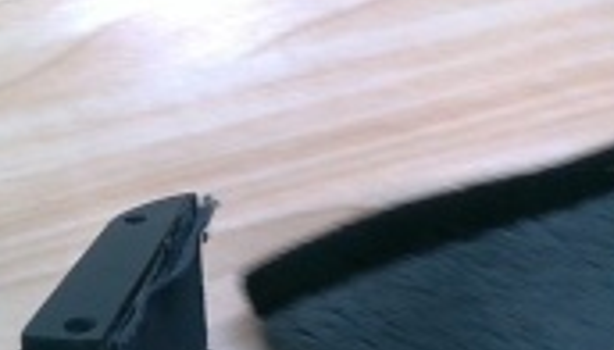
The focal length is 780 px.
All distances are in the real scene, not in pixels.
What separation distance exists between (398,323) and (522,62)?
8.1cm

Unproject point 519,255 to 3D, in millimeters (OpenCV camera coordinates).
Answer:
(46, 17, 165)

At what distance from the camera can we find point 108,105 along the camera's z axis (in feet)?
0.580

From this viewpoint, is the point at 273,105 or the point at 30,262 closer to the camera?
the point at 30,262

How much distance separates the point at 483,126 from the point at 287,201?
0.169ft

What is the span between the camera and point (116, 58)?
184mm

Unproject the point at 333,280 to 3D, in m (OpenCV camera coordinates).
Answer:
(0.006, 0.022, 0.157)

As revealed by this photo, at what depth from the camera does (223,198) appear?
0.547 feet

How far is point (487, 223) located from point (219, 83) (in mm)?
69

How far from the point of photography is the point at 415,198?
0.561ft

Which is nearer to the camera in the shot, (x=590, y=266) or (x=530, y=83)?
(x=590, y=266)

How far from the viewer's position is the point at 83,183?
0.542 feet

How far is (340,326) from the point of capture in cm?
15.2

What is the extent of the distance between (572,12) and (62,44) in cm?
13.0

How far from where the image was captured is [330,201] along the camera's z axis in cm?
16.9

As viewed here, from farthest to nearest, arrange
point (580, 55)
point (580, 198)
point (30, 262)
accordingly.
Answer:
point (580, 55), point (580, 198), point (30, 262)

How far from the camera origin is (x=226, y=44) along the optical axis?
0.623 feet

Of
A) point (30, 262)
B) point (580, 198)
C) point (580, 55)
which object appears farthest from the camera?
point (580, 55)

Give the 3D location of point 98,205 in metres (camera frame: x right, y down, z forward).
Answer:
(-0.043, 0.007, 0.163)

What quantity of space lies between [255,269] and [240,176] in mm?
23

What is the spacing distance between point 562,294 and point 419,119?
5.2 centimetres

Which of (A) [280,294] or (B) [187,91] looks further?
(B) [187,91]

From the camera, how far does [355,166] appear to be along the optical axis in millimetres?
174
